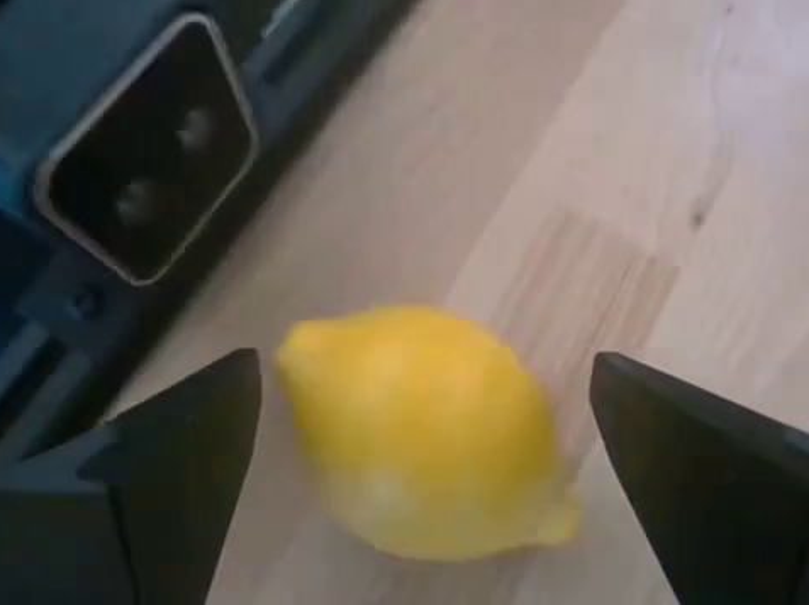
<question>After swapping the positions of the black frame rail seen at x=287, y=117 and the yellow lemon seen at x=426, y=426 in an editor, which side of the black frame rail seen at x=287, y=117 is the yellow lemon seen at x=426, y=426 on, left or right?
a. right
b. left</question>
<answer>b</answer>
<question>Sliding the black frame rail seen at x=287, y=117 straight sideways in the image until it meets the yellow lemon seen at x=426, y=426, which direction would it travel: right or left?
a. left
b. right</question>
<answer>b</answer>
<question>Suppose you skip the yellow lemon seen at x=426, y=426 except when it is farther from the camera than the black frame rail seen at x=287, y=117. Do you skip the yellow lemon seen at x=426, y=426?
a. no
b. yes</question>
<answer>b</answer>
